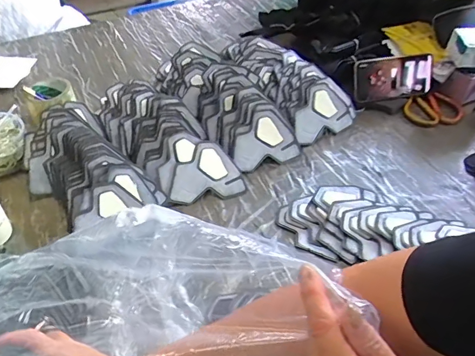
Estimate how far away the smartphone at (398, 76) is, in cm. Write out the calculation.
Edges: (353, 83), (431, 74)
Real size parallel to the image plane ≈ 15.4 cm
Size in pixels = √((431 - 353)² + (83 - 74)²) = 79 px
Focal length ≈ 400 px
Distance from the camera = focal length × real size / size in pixels = 400 × 15.4 / 79 = 78.0 cm
